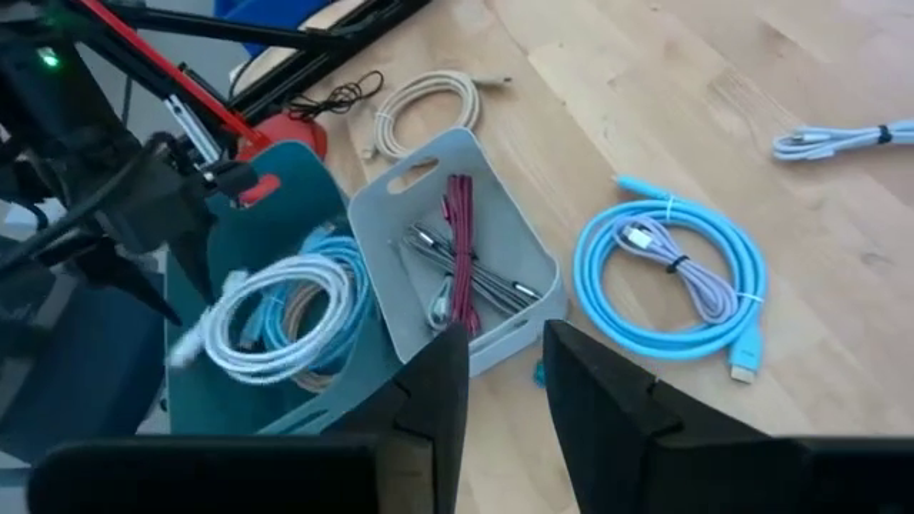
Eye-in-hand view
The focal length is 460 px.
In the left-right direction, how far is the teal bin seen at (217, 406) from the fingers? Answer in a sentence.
With respect to the gripper tips, the lateral displacement of the teal bin is 233 millimetres left.
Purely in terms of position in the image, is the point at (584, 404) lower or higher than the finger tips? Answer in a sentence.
In the image, the point at (584, 404) appears lower than the finger tips.
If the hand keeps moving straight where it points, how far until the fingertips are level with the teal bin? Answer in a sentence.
The teal bin lies ahead of the gripper tips, along the gripper axis, by 250 millimetres.
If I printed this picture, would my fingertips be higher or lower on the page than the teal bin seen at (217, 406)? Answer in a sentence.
In the picture, the fingertips appear higher than the teal bin seen at (217, 406).
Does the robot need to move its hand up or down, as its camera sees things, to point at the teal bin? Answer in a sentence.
For pointing at the teal bin, the required shift in the wrist image is down.
